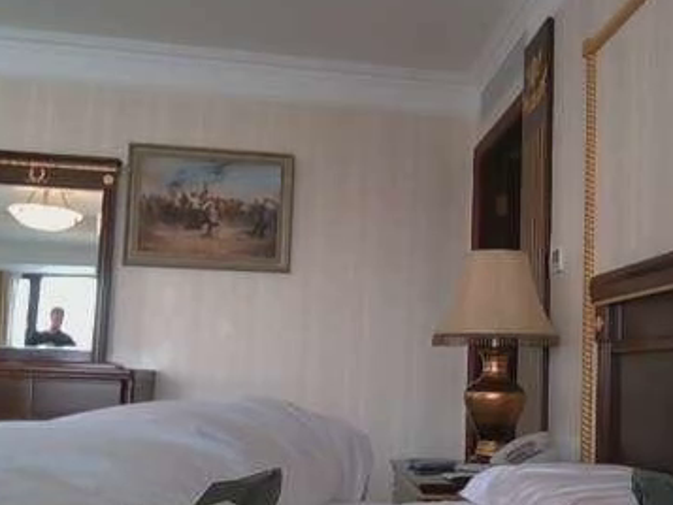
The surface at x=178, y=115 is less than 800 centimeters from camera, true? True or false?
True.
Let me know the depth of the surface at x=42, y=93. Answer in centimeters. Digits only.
379.7
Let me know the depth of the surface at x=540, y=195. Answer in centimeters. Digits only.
272.4
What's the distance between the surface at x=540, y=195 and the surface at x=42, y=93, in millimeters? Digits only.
2474
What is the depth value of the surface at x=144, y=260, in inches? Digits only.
145.4
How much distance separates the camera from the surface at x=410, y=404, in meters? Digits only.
3.647
